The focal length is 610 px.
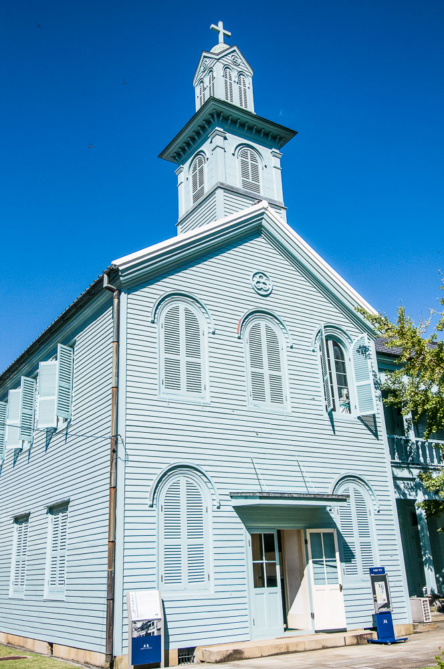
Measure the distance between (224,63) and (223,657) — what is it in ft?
67.1

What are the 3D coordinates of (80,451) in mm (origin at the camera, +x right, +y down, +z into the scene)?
(-3324, 2758, 14375)

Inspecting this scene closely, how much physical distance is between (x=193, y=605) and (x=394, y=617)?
6440 mm

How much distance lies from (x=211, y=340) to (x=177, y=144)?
10698 mm

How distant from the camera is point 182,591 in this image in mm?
12617

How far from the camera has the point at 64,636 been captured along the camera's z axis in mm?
13781

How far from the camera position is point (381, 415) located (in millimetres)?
17938

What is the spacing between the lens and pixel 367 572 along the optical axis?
15758 millimetres

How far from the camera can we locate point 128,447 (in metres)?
12.9

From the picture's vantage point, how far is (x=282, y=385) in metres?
16.1

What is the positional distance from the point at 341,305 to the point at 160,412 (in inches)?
291

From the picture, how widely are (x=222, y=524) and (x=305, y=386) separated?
15.1 ft

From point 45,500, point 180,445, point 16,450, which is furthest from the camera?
point 16,450

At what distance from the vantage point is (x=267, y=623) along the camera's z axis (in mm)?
13859

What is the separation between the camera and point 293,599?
49.9ft

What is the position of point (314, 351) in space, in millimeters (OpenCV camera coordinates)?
(2593, 477, 17125)

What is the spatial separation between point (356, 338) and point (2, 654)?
1269cm

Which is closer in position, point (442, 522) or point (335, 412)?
point (335, 412)

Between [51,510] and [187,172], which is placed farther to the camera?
[187,172]

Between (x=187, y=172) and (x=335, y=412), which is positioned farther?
(x=187, y=172)

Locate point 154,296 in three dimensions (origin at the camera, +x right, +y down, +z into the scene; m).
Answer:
(-1.61, -0.90, 14.50)

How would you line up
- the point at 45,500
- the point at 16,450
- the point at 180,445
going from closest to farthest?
the point at 180,445 < the point at 45,500 < the point at 16,450

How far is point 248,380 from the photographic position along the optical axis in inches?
608
